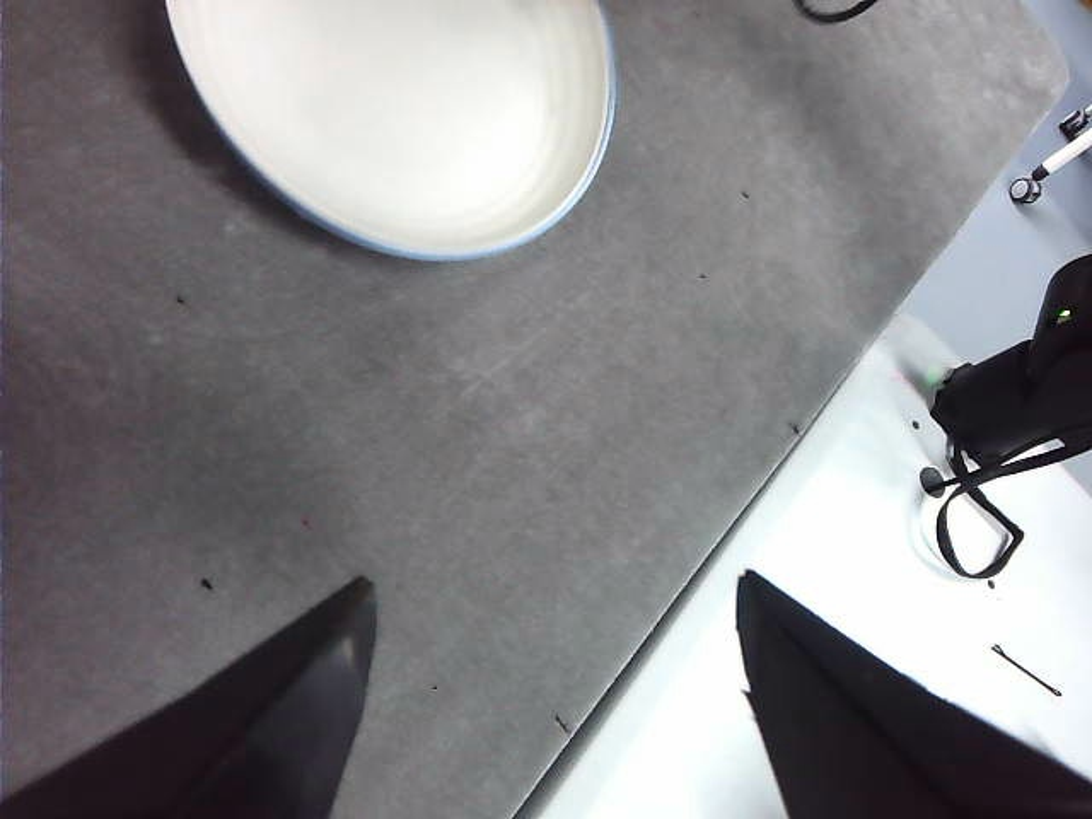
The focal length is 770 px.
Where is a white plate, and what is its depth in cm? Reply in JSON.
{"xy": [434, 128], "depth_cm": 41.3}
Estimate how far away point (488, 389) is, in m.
0.38
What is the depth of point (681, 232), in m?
0.47
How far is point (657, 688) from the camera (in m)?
0.36
